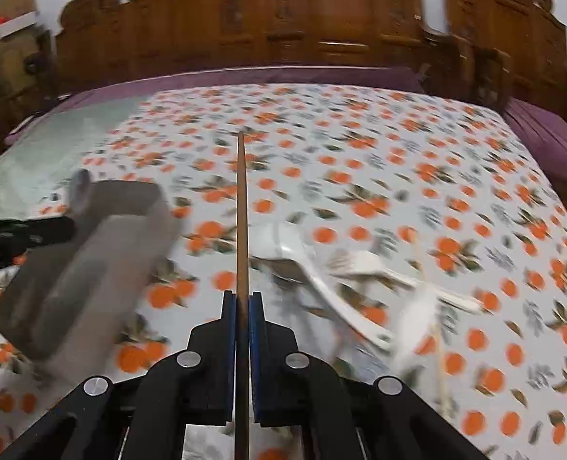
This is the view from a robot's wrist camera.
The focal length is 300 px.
(1) Which of these is closer to the viewer: the spot at x=6, y=366 or the spot at x=333, y=378?
Solution: spot at x=333, y=378
(2) How far is the spot at x=488, y=158 from me, looking through this camera, in centimetres? Just the number.
Solution: 38
(3) Depth comparison between the spot at x=297, y=49 and the spot at x=436, y=409: which is farther?
Solution: spot at x=297, y=49
(4) If I'm looking through this camera, how far away is the spot at x=466, y=98, in centimetres? Just the number.
Solution: 58
